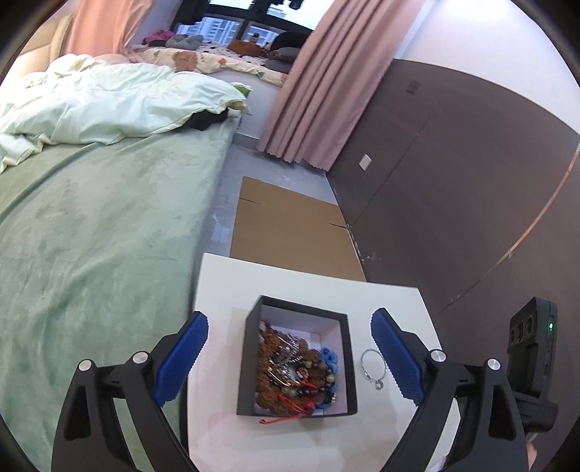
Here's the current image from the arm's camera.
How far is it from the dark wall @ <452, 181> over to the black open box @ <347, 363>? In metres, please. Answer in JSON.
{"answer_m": 0.880}
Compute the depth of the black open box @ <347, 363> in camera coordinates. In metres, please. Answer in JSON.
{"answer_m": 0.209}
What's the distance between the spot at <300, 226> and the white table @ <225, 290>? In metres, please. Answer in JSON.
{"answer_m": 0.959}
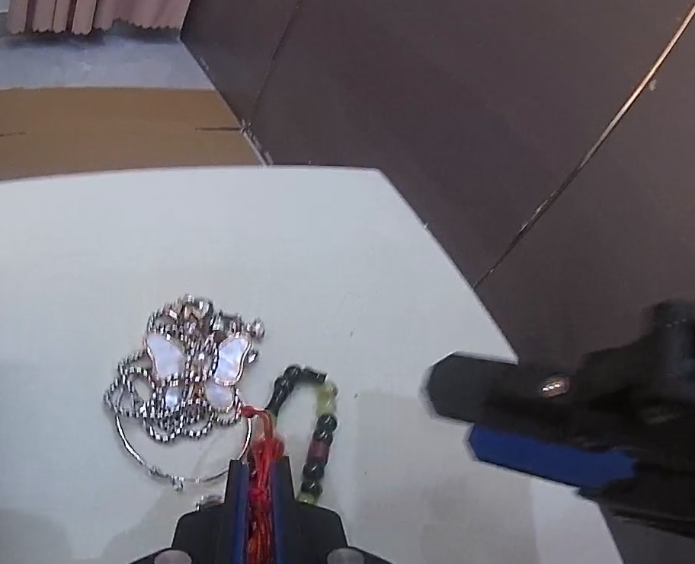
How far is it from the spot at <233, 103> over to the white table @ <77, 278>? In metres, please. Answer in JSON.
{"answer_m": 1.201}
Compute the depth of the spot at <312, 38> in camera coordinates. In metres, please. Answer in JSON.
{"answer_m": 0.943}
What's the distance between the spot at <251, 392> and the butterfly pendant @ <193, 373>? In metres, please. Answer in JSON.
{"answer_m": 0.025}
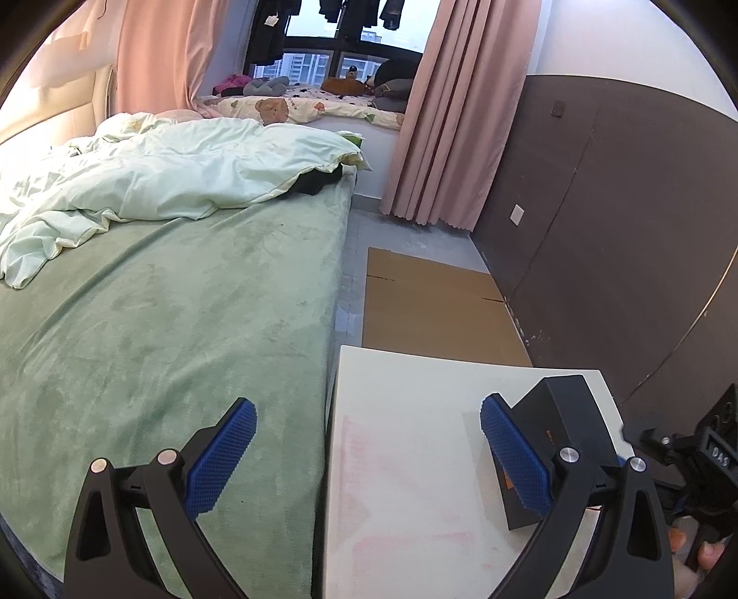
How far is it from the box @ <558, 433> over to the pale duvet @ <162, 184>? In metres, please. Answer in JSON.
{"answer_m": 0.701}
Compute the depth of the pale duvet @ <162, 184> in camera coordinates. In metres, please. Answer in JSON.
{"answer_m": 0.406}
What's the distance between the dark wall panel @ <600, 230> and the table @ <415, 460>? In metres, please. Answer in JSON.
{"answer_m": 0.981}
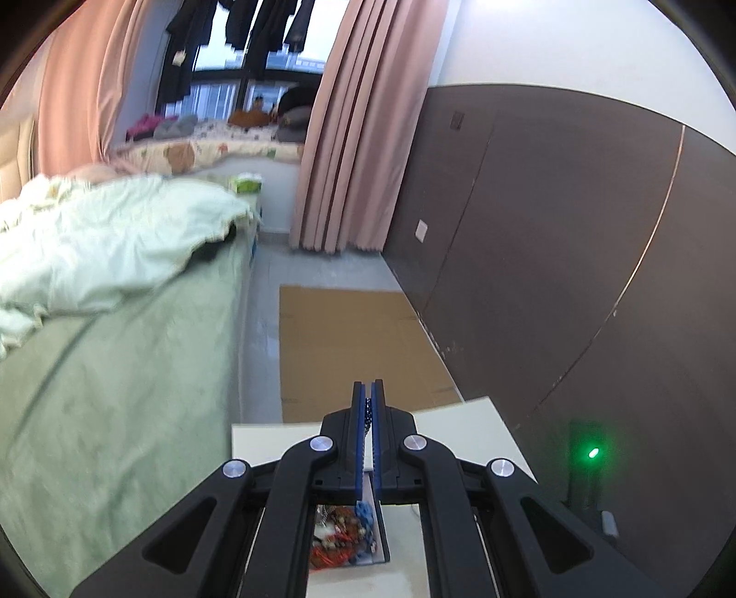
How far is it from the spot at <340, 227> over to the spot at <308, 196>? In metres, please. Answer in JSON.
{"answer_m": 0.276}
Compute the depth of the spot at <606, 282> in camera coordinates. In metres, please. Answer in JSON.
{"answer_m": 0.527}
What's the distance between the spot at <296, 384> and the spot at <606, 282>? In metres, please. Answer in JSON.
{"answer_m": 1.021}
